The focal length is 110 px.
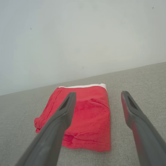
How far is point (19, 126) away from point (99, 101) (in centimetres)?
23.9

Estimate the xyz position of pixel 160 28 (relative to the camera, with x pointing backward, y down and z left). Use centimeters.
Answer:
(-49.1, -26.1, -36.5)

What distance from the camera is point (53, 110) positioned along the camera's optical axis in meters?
0.277

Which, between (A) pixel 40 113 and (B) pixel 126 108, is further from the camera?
(A) pixel 40 113

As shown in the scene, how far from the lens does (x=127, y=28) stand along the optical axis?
1.706 ft

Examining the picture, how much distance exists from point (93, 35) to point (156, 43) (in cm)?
31.8

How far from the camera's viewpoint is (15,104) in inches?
17.96

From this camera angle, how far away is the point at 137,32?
1.704 ft

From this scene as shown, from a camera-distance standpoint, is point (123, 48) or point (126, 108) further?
point (123, 48)

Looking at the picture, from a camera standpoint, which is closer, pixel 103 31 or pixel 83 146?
pixel 83 146

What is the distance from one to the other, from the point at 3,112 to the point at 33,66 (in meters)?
0.337

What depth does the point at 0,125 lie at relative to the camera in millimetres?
368

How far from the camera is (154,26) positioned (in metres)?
0.492

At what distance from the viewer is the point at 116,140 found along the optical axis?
0.671ft

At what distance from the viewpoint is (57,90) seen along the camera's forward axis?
0.340m

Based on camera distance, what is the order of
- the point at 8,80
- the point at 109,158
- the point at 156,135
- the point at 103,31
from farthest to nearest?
the point at 8,80
the point at 103,31
the point at 109,158
the point at 156,135

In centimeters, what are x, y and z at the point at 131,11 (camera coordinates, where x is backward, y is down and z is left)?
(-48.9, -32.1, -21.4)

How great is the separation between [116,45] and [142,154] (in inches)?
22.73

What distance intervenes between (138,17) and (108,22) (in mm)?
138

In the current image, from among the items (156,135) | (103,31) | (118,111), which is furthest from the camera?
(103,31)

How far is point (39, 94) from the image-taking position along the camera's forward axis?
1.537ft

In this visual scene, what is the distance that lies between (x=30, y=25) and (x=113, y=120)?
601 mm

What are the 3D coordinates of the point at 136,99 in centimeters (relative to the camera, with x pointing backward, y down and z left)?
(-27.4, 4.2, -14.1)
